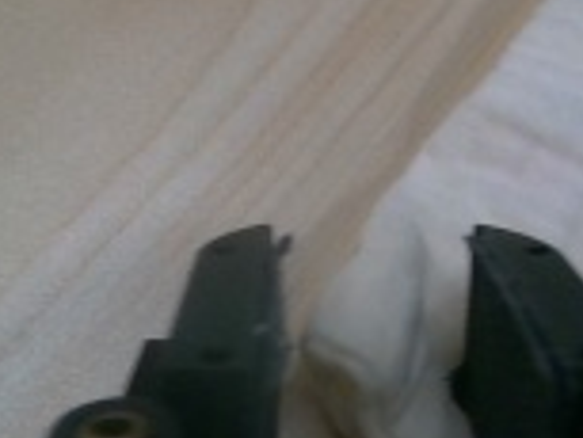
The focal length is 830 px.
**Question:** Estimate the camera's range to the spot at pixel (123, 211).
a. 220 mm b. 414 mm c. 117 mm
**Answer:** c

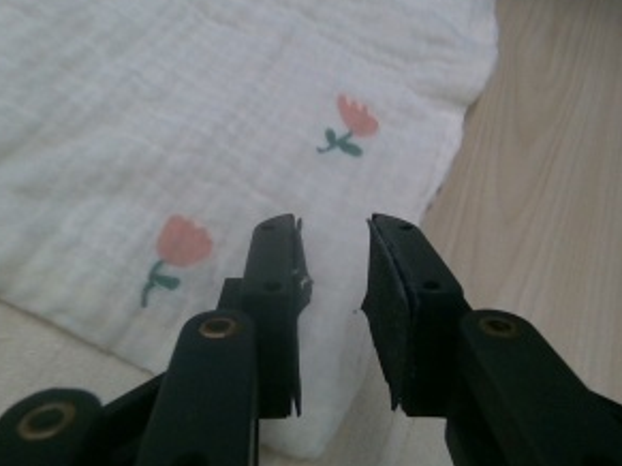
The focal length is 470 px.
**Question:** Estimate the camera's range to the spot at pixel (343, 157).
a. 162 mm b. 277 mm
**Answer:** a

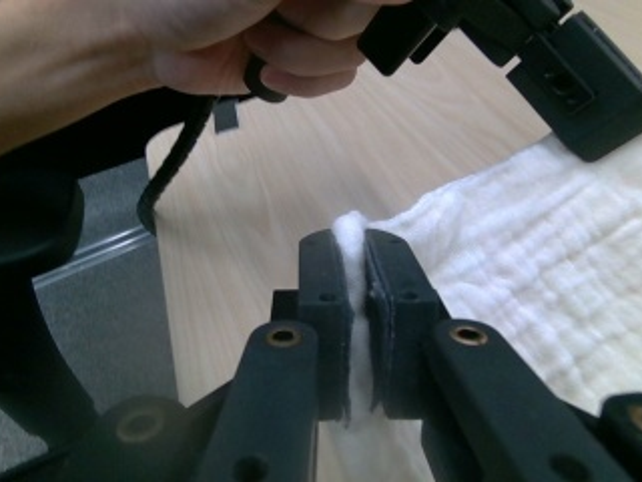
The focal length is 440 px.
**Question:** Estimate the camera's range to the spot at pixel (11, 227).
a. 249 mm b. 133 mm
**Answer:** a

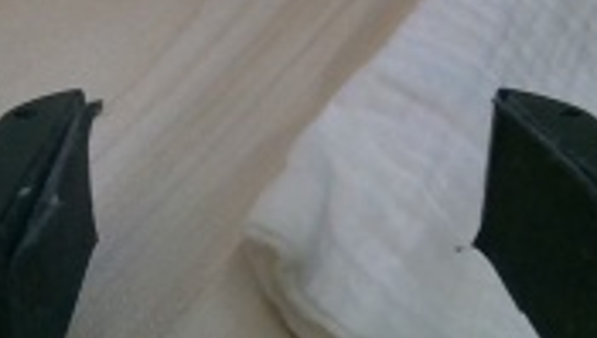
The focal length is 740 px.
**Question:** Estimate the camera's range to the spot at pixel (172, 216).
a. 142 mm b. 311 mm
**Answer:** a

